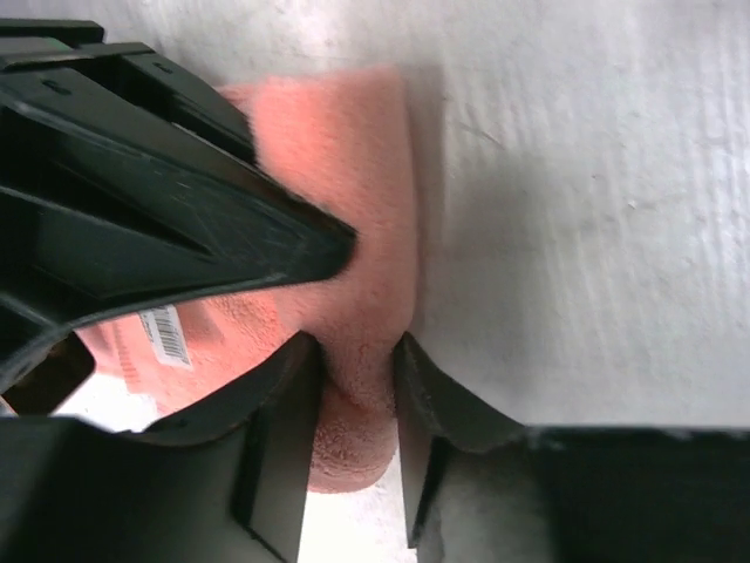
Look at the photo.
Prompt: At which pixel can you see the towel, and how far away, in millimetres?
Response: 340,153, 109 mm

